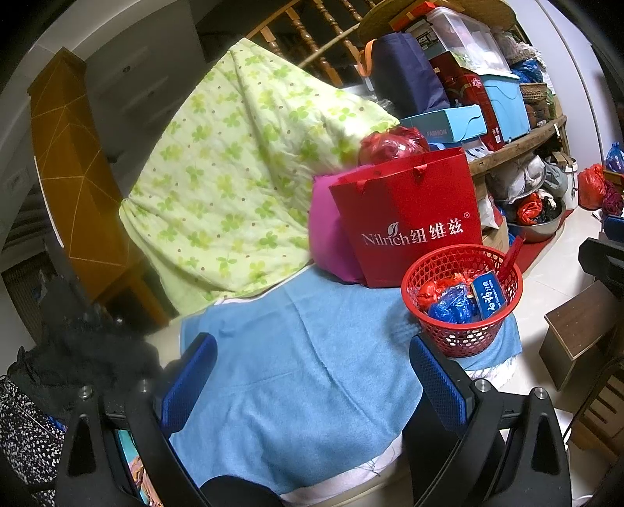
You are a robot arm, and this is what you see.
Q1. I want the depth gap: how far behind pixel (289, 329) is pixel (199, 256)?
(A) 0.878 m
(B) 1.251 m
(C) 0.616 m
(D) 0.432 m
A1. D

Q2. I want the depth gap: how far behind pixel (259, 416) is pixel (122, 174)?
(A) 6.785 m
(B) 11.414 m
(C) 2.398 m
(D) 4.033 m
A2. C

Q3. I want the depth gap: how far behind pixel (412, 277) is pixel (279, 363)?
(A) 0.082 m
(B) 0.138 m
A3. B

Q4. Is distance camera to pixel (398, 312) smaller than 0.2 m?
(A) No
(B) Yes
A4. A

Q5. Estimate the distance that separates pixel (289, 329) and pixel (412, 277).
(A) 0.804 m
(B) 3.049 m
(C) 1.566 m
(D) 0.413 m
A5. D

